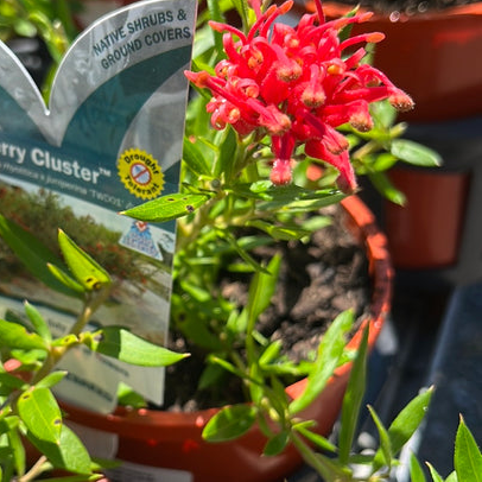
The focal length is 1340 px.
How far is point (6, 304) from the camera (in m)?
0.459
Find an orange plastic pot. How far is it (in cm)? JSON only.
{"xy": [426, 219], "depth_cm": 60.5}
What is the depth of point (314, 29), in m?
0.364
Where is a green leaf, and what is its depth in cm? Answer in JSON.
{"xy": [353, 399], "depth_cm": 41.7}
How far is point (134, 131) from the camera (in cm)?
40.1
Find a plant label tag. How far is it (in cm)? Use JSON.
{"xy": [74, 172], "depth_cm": 42.0}
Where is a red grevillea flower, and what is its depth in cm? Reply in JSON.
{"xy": [298, 84], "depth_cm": 35.9}
